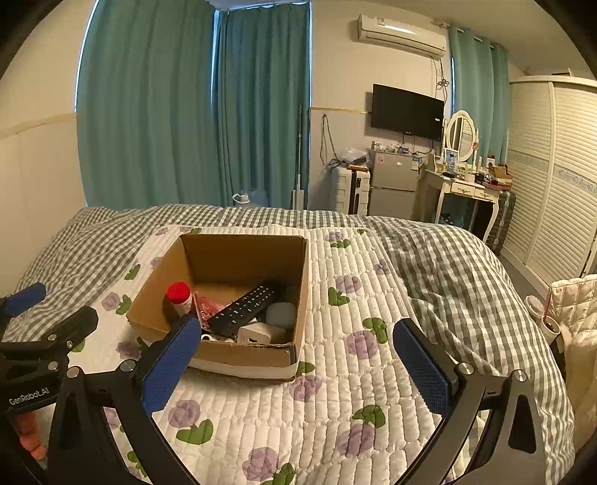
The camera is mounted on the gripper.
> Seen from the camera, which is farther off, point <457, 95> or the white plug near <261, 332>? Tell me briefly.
Looks like point <457, 95>.
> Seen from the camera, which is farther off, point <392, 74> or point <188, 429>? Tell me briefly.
Looks like point <392, 74>.
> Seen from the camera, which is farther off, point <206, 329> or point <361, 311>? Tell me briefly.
Looks like point <361, 311>.
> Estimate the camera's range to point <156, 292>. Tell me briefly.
Its depth is about 29.0 cm.
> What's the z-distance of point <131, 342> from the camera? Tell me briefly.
27.5 cm, roughly.
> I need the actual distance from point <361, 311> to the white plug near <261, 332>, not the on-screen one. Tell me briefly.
roughly 15.3 cm
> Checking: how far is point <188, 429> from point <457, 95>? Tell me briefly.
273.7 cm
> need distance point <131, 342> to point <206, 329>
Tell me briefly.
That's roughly 15.0 cm.
